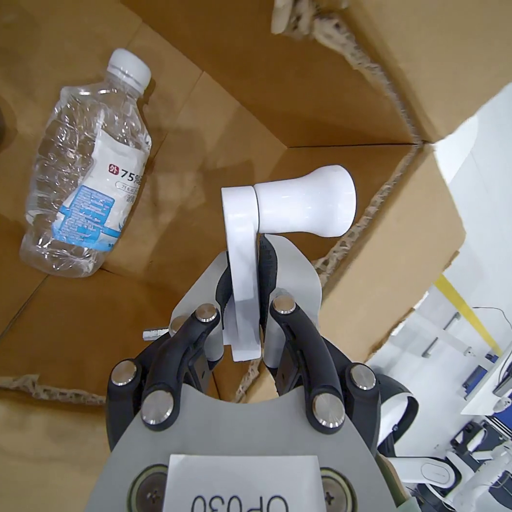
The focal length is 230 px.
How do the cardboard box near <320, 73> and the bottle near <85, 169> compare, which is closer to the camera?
The cardboard box
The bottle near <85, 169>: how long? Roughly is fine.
19 cm
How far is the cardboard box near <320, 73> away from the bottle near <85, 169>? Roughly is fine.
18 cm
